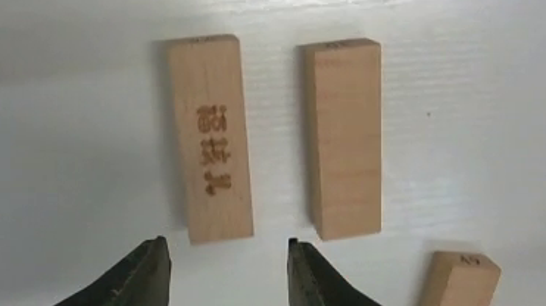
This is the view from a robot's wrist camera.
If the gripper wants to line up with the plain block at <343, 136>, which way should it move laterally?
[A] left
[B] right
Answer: B
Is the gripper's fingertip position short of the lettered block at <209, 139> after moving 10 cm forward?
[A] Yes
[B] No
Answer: B
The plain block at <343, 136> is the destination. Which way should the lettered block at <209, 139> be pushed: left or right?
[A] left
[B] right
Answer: B
